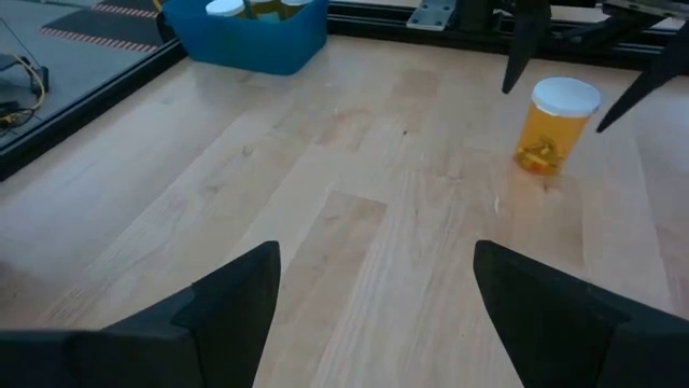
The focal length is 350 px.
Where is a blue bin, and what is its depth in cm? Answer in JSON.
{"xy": [252, 44], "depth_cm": 40.9}
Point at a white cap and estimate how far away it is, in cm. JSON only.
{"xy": [565, 96], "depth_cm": 25.2}
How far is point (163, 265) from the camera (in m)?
0.251
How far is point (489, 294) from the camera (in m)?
0.097
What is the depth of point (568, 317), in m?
0.067
